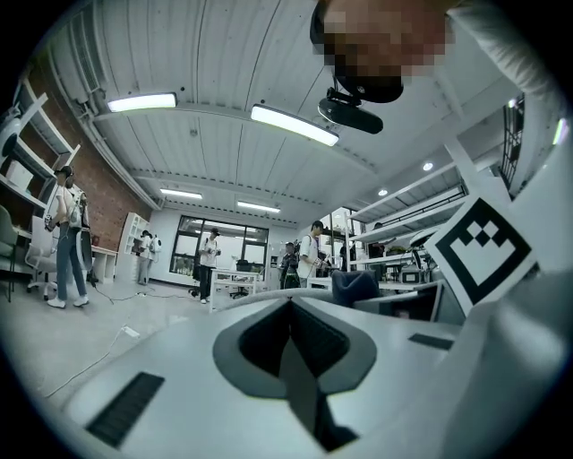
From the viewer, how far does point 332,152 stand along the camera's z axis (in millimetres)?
2013

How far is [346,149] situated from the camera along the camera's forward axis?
2110 mm

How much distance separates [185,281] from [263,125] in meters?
4.986

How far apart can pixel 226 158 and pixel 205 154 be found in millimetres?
439

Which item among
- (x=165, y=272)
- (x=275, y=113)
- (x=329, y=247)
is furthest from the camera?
(x=329, y=247)

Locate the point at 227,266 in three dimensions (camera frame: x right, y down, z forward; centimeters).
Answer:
(-211.3, 131.7, 451.4)

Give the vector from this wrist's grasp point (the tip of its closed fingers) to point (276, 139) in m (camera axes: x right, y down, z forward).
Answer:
(-0.190, -1.602, 1.936)

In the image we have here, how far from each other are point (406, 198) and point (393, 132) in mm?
1130

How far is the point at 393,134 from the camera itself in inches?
62.86

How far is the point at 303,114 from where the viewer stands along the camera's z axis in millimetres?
1581

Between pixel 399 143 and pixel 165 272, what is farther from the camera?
pixel 165 272

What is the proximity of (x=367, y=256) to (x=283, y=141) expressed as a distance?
2.507 m

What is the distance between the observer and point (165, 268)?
357.7cm

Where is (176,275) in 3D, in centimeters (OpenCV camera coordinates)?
(-372.7, 155.0, 369.3)

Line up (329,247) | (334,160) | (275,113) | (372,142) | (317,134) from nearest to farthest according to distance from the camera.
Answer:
1. (275,113)
2. (317,134)
3. (372,142)
4. (334,160)
5. (329,247)

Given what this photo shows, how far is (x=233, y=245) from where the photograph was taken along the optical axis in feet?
15.383

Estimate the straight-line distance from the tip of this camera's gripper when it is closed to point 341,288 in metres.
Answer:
0.089

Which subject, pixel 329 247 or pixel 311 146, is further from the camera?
pixel 329 247

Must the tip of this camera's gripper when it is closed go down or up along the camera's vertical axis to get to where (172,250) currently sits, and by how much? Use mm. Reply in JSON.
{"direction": "down", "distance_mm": 659}

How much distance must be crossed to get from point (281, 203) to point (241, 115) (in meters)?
2.747

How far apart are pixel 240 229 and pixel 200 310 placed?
322.8 centimetres

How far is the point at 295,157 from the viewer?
2.425 meters

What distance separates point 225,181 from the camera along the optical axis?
10.403 feet

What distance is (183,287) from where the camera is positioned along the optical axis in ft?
11.907

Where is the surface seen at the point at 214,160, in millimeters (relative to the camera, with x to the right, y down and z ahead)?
(-1526, -1476, 2456)

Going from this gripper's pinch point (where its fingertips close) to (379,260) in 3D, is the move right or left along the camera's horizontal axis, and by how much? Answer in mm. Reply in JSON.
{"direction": "right", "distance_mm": 1313}

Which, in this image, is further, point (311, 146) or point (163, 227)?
point (163, 227)
